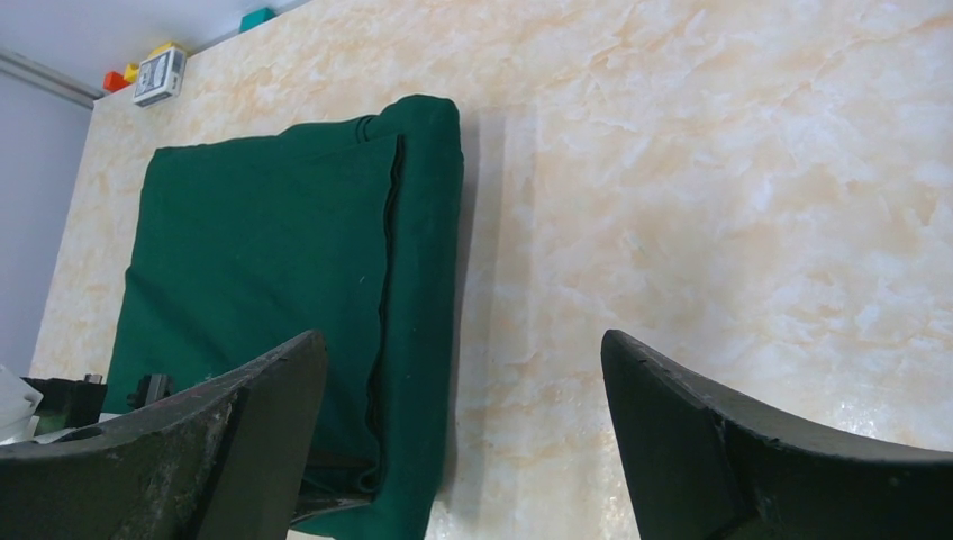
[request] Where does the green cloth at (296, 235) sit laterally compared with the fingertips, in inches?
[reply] Maybe 5.5 inches to the left.
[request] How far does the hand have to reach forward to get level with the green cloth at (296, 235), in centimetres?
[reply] The green cloth at (296, 235): 19.4 centimetres.
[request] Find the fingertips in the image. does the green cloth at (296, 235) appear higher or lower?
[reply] In the image, the green cloth at (296, 235) appears higher than the fingertips.
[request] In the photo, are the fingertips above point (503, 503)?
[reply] Yes.
